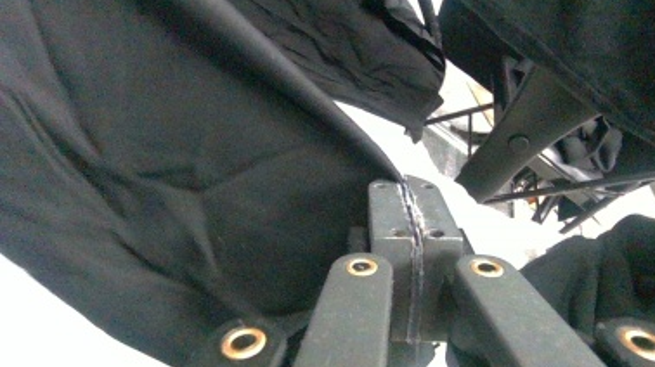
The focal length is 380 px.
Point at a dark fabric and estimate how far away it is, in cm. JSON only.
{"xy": [184, 187], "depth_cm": 13.6}
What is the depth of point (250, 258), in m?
0.15
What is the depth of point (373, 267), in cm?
7.3
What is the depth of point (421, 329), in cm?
8.8
